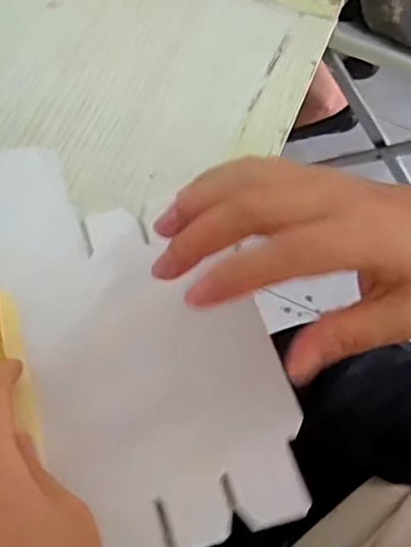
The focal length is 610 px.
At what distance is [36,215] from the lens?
0.996 feet

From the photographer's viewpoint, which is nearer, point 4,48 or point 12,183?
point 12,183

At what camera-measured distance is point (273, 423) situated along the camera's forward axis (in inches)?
10.79

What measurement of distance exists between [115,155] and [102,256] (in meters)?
0.062

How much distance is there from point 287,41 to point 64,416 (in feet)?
0.835

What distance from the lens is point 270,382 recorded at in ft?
0.912

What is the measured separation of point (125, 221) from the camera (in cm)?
30.7

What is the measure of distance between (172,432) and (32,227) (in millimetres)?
121

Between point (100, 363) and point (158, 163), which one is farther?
point (158, 163)

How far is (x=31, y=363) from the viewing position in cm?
27.3

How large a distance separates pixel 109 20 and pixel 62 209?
134 mm

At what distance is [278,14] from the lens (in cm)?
37.5

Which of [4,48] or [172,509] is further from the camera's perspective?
[4,48]

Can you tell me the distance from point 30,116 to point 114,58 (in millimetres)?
64

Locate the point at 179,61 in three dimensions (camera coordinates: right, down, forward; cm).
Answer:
(-1.7, -12.8, 35.5)

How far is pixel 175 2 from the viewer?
367 mm

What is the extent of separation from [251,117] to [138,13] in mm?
101

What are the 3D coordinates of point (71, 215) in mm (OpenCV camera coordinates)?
(-70, -31, 305)

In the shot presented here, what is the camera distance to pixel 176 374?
0.916 ft

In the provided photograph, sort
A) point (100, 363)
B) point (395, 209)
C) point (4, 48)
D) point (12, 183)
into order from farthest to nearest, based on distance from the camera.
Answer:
point (4, 48)
point (12, 183)
point (100, 363)
point (395, 209)

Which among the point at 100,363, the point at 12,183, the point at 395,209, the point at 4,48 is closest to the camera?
the point at 395,209

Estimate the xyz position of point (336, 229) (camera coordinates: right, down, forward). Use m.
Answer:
(0.047, -0.017, 0.231)

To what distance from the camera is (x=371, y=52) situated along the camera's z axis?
784mm
